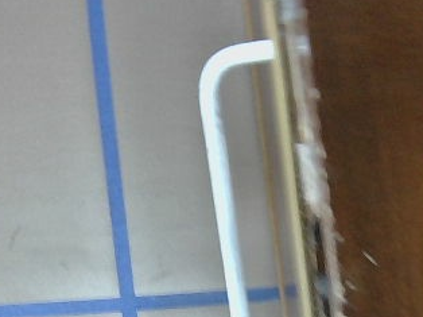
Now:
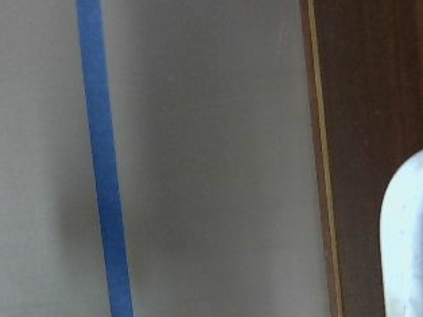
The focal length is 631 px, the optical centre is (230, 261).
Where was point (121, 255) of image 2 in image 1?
[117, 161]
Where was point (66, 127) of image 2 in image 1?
[80, 70]
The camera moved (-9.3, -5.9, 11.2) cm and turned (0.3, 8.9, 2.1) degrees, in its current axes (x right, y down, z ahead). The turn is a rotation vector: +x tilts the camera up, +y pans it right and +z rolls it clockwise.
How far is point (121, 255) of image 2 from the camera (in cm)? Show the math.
Match in image 1: (117, 161)
Lens distortion: small
Corrected for the turn = (117, 161) rotated by (-0.3, -8.9, -2.1) degrees = (8, 167)
Disparity in x = 8 - 121 = -113 px
Pixels from centre = 8 - 230 = -222 px
Depth = (focal length * move right - pixels from centre * move ahead) / disparity = (631 * (-9.3) - (-222) * 11.2) / (-113) = (-5868.3 - (-2486.4)) / (-113) = -3381.9 / (-113) = 29.9 cm
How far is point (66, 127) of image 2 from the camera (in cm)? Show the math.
Match in image 1: (80, 70)
Lens distortion: small
Corrected for the turn = (80, 70) rotated by (-0.3, -8.9, -2.1) degrees = (-35, 72)
Disparity in x = -35 - 66 = -101 px
Pixels from centre = -35 - 230 = -265 px
Depth = (focal length * move right - pixels from centre * move ahead) / disparity = (631 * (-9.3) - (-265) * 11.2) / (-101) = (-5868.3 - (-2968)) / (-101) = -2900.3 / (-101) = 28.7 cm
